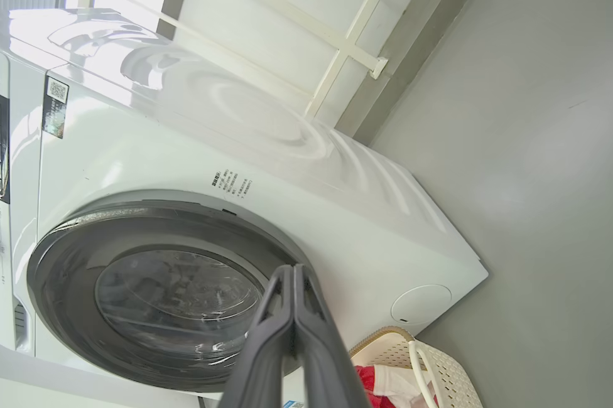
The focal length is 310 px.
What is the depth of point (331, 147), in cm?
62.7
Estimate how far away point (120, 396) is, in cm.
158.0
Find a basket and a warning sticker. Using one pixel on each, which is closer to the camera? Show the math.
Basket: pixel (391, 348), depth ≈ 54.5 cm
Warning sticker: pixel (235, 184), depth ≈ 41.1 cm
Depths: 41.1 < 54.5
Closer to the camera: warning sticker
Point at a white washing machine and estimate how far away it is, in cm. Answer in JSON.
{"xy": [148, 186], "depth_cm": 41.0}
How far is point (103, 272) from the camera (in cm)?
48.8
